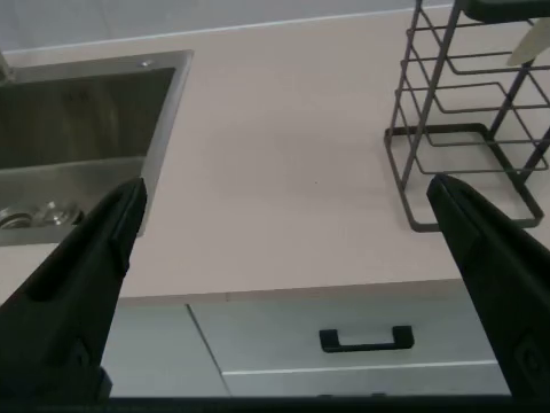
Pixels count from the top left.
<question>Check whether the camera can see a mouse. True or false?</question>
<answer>false</answer>
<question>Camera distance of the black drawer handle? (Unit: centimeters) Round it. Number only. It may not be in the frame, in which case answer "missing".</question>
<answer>43</answer>
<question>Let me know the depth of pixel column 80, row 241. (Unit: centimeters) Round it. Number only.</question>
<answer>9</answer>
